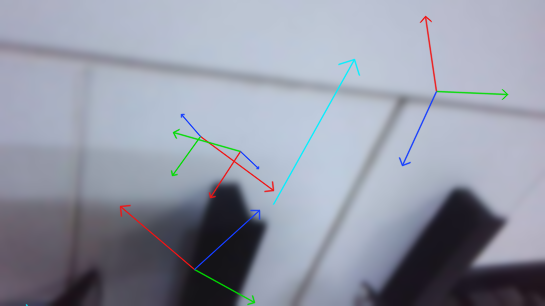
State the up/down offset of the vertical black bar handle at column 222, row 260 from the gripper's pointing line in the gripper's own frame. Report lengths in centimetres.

up 0.7

